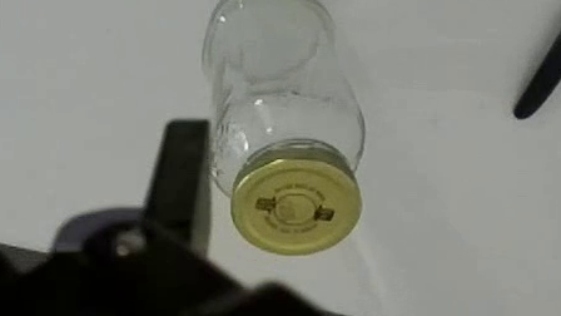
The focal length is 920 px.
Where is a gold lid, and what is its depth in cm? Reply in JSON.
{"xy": [293, 201], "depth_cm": 45.2}
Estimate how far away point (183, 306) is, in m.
0.099
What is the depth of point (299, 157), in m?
0.445
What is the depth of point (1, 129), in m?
0.629
